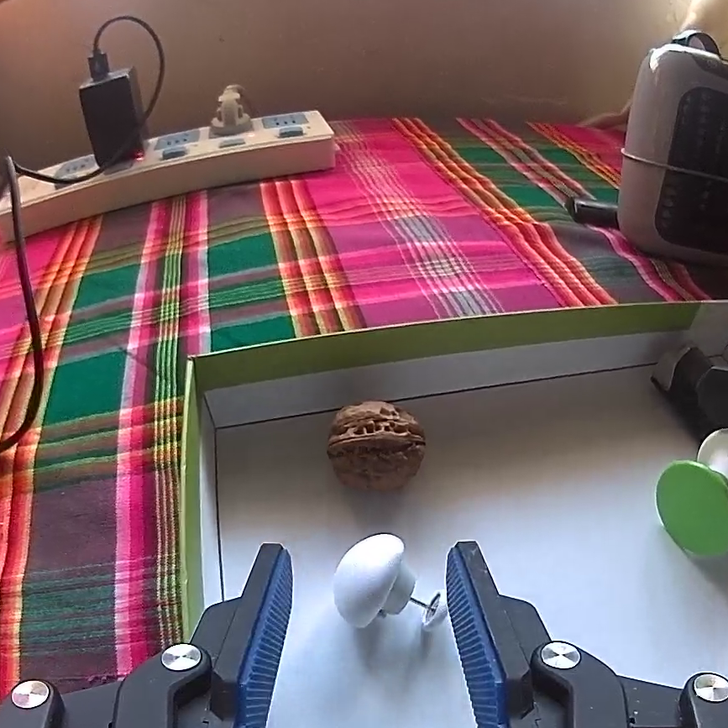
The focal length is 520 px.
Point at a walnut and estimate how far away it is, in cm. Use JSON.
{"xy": [378, 443], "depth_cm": 14.9}
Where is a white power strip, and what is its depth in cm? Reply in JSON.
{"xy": [285, 144], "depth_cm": 30.8}
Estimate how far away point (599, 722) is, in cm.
6.0
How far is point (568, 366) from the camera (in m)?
0.192
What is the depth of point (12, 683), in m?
0.118
